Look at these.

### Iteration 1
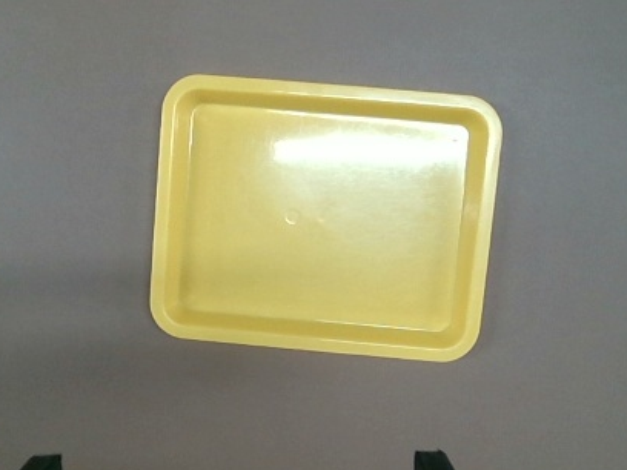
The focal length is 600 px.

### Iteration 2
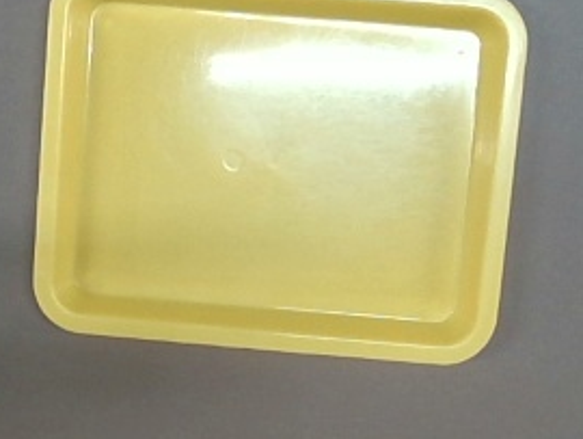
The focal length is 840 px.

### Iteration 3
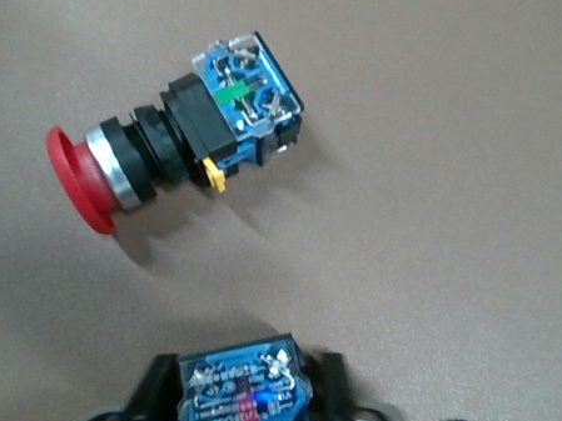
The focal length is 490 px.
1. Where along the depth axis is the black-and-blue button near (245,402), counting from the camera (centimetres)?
13.0 cm
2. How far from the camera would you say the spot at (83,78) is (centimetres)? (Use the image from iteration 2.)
59.6 cm
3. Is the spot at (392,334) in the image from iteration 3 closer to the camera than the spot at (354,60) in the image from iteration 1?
Yep
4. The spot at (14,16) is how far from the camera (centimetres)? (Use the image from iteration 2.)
59.3 cm
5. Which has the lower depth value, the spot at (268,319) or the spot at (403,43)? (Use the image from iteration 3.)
The spot at (268,319)
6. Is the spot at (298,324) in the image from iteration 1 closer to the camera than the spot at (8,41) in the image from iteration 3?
Nope
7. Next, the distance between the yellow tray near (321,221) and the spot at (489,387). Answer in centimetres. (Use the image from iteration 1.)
24.6 cm
